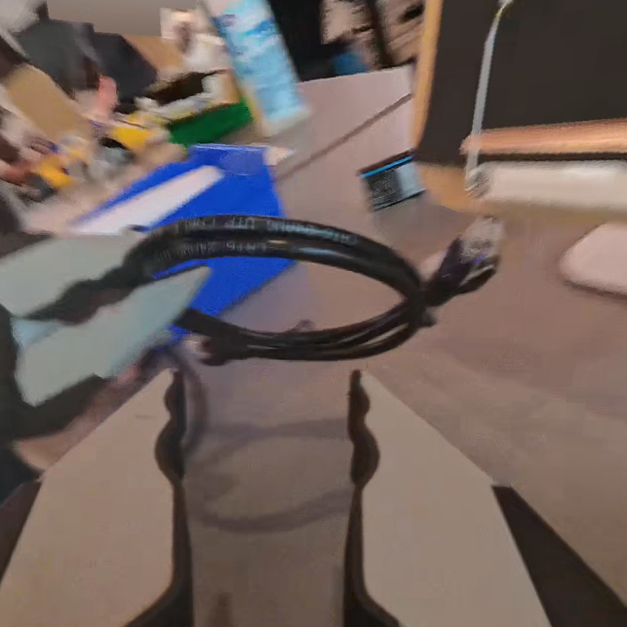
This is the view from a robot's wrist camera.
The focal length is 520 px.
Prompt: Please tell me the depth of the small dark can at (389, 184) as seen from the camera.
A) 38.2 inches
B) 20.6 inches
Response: B)

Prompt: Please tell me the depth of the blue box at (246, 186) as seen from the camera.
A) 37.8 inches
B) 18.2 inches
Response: B)

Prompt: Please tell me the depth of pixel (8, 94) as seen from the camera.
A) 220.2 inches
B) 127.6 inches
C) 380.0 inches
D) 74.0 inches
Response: D)

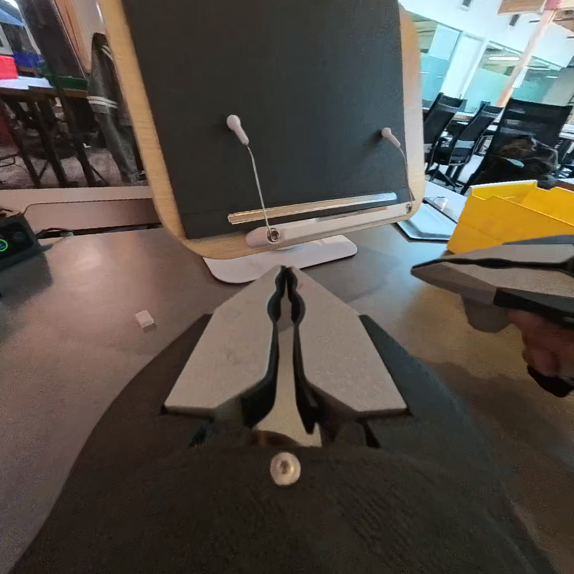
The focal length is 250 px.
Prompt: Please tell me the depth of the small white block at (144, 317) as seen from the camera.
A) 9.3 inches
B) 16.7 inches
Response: A)

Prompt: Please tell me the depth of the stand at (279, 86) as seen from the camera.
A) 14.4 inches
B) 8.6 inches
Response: B)

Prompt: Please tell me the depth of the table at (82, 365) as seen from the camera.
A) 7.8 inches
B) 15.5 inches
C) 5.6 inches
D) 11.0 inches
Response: A)

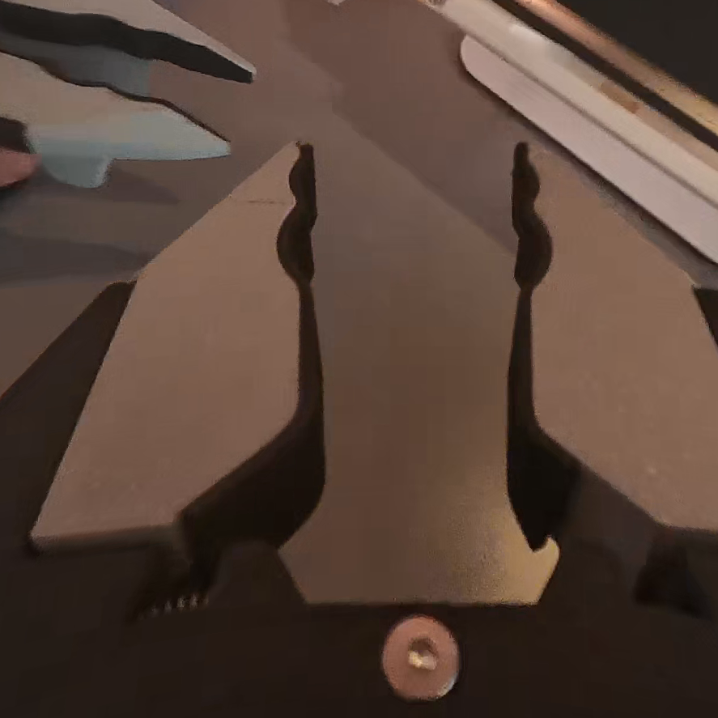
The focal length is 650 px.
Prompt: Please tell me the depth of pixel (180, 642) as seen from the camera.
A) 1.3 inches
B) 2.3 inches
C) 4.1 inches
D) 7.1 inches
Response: B)

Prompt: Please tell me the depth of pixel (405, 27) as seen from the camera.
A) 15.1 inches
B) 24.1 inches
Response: A)

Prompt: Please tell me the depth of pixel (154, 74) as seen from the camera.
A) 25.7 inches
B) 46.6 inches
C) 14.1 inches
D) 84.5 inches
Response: C)

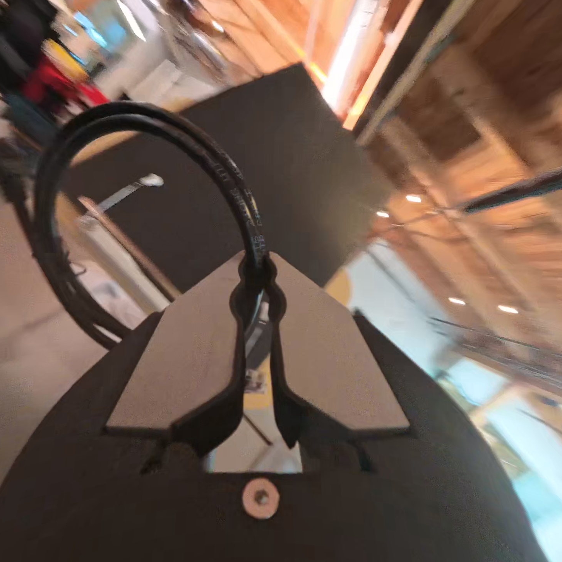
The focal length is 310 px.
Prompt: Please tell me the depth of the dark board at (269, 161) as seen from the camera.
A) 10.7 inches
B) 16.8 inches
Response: B)

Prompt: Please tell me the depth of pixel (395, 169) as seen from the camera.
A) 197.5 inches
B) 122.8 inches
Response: A)

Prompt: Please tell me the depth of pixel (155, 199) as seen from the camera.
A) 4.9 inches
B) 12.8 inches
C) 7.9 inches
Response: B)

